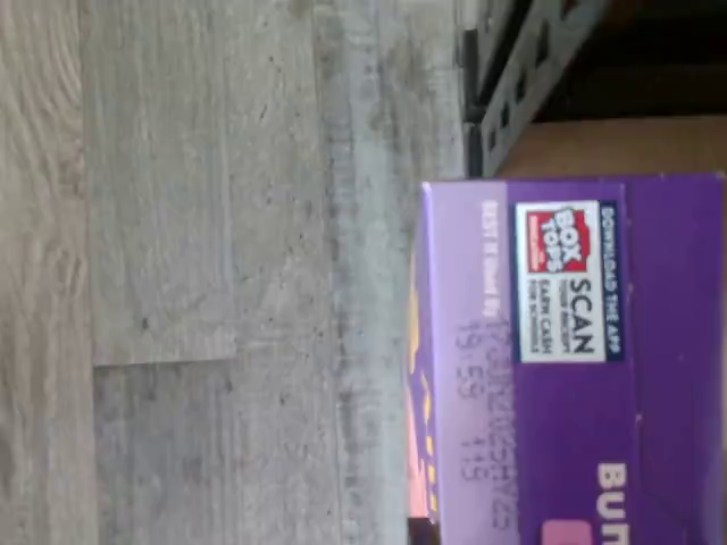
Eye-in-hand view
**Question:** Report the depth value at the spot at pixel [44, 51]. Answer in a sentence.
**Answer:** From where the picture was taken, the spot at pixel [44, 51] is about 0.416 meters away.

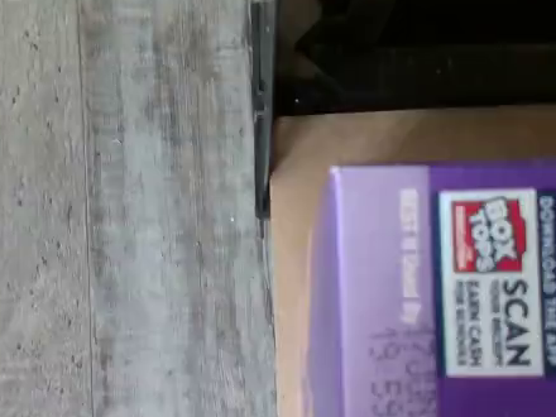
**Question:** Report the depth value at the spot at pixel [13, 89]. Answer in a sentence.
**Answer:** From where the picture was taken, the spot at pixel [13, 89] is about 0.384 meters away.

